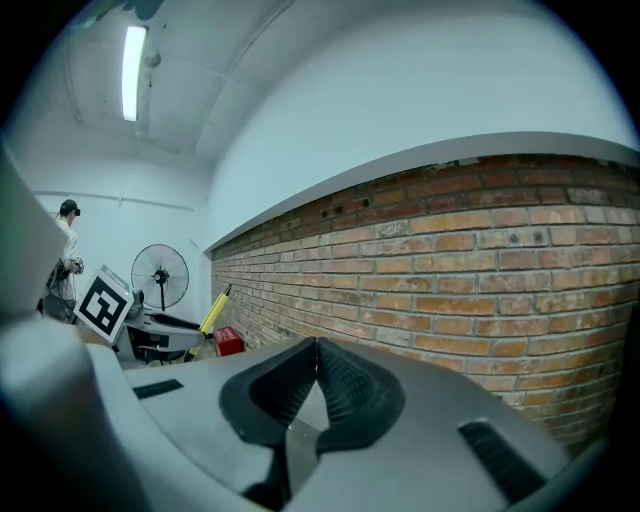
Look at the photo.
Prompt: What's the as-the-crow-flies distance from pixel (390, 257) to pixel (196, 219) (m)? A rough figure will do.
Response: 2.68 meters

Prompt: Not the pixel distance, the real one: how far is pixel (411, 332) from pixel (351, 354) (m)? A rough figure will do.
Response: 0.43 meters

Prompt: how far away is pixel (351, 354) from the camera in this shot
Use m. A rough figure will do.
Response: 0.08 meters

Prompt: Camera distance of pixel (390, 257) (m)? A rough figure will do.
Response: 0.45 meters

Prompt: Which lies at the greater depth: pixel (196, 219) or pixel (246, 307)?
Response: pixel (196, 219)

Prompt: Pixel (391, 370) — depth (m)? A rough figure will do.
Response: 0.06 meters

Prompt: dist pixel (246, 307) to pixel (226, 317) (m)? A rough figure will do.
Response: 0.61 meters

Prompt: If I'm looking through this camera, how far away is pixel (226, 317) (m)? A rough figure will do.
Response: 1.42 meters

